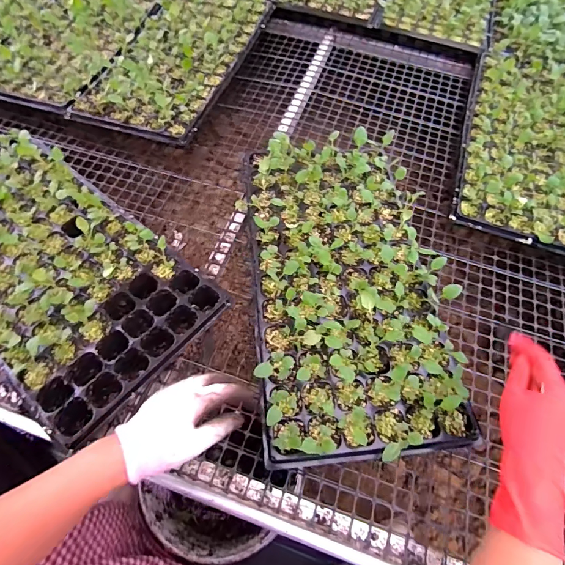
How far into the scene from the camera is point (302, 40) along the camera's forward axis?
915mm

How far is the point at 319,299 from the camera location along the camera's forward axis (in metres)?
0.525

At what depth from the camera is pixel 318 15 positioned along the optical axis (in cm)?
92.2

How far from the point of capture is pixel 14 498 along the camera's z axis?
1.057 ft

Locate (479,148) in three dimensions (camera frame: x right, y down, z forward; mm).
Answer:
(372, -253, 698)

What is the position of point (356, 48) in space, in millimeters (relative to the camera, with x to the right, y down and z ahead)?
(182, -575, 907)

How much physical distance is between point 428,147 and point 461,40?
32.5 centimetres

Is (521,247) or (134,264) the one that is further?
(521,247)

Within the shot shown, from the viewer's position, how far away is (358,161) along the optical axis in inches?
24.72

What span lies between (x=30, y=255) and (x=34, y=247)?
0.51 inches

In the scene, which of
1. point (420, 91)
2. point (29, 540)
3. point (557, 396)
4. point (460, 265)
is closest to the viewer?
point (29, 540)

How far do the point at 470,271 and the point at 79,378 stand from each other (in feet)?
3.324

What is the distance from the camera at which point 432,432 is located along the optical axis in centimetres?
46.9

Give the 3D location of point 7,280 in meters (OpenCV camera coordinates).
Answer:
(-0.404, -0.003, 0.545)

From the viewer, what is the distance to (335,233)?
1.999 ft

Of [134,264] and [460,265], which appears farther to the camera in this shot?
[460,265]

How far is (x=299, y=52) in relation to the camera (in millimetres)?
893

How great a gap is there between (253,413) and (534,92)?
857 mm

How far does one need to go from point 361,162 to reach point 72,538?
2.259 ft

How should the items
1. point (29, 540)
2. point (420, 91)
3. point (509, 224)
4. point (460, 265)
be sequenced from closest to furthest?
1. point (29, 540)
2. point (509, 224)
3. point (420, 91)
4. point (460, 265)

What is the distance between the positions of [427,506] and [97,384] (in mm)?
710

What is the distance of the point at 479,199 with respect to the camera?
641mm

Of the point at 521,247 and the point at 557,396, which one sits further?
the point at 521,247
